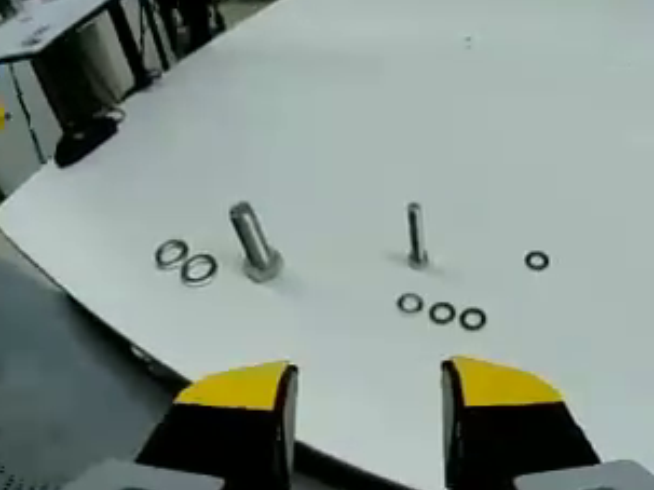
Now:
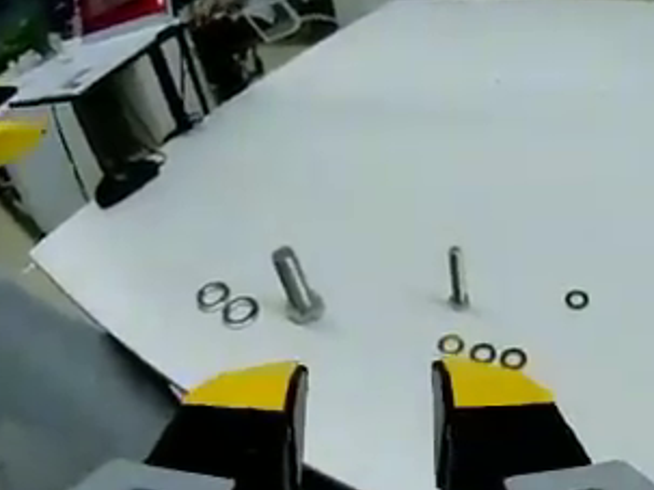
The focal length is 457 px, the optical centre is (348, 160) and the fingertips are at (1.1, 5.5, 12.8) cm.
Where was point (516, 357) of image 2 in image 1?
[475, 317]
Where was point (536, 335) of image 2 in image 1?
[495, 295]
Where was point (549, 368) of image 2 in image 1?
[510, 328]
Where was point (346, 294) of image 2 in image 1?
[305, 251]
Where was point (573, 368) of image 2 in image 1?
[533, 328]
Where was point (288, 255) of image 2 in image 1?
[246, 211]
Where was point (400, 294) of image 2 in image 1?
[360, 252]
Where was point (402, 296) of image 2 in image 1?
[362, 254]
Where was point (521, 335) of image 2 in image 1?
[480, 295]
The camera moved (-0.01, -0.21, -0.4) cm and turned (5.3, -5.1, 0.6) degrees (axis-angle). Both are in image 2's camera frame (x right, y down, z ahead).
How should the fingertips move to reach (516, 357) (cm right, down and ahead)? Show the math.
In image 1: (475, 317)
Lens distortion: too large to triangulate
Estimated depth ≈ 28.5 cm
Right of the camera ≈ 11.8 cm
Down from the camera ≈ 13.8 cm
From the fingertips = (right, down, depth) − fingertips = (11.8, 13.8, 28.5) − (1.1, 5.5, 12.8) = (10.7, 8.3, 15.7) cm
Between the fingers? no
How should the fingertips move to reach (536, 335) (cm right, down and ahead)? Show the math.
In image 1: (495, 295)
Lens distortion: too large to triangulate
Estimated depth ≈ 29.6 cm
Right of the camera ≈ 13.7 cm
Down from the camera ≈ 12.8 cm
From the fingertips = (right, down, depth) − fingertips = (13.7, 12.8, 29.6) − (1.1, 5.5, 12.8) = (12.6, 7.3, 16.8) cm
Between the fingers? no
